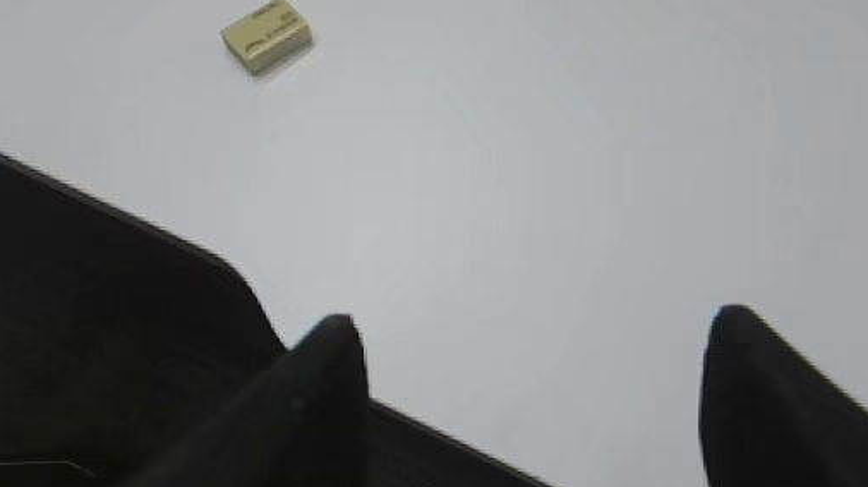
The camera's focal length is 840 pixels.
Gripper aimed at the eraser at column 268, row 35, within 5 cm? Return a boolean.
False
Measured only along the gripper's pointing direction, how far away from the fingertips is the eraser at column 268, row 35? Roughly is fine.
27 cm more.
